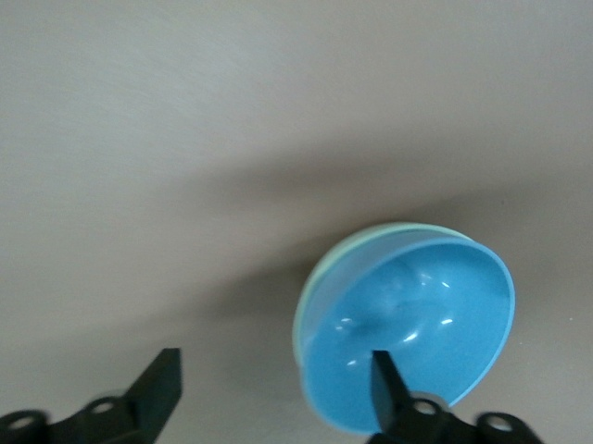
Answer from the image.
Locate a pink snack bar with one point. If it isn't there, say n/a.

n/a

